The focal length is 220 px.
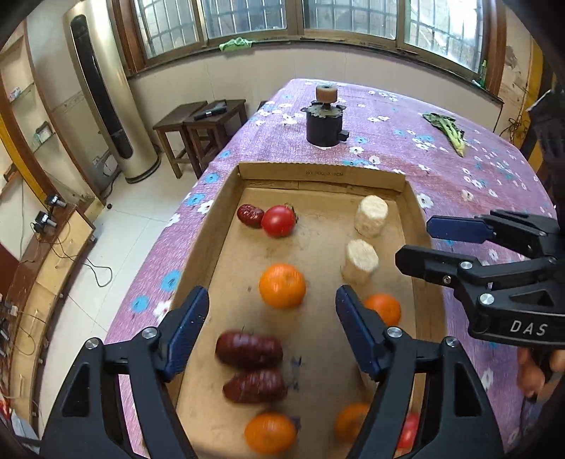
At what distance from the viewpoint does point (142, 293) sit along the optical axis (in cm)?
18.7

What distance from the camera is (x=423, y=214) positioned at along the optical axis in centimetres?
18.1

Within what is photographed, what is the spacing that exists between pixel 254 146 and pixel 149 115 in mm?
1811

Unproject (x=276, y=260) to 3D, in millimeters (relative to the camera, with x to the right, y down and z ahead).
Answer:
(4, 27, 201)

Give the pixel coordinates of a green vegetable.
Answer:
(448, 131)

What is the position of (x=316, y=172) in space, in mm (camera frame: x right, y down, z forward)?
(50, -67, 236)

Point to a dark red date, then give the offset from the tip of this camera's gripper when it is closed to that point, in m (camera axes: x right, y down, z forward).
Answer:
(249, 214), offset (-0.022, -0.052, 0.086)

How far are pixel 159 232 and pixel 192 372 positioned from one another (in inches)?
50.31

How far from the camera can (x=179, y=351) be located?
71 mm

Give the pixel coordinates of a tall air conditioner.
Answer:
(106,92)

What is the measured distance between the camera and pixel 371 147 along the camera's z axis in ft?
1.022

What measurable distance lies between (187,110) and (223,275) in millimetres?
1463

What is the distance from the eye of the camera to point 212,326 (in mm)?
165

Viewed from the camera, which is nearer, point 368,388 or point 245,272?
point 368,388

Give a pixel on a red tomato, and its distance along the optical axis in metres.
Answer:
(279, 221), 0.201 metres

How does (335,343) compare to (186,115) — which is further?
(186,115)

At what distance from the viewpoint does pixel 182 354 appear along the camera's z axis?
72 mm

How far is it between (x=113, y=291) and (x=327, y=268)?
52.16 inches

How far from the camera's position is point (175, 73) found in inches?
46.01

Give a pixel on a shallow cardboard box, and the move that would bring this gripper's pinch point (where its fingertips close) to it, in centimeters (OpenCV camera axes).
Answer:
(320, 173), offset (5.5, -10.0, 10.5)

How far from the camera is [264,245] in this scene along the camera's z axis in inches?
8.34

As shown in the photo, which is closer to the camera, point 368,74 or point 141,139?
point 368,74
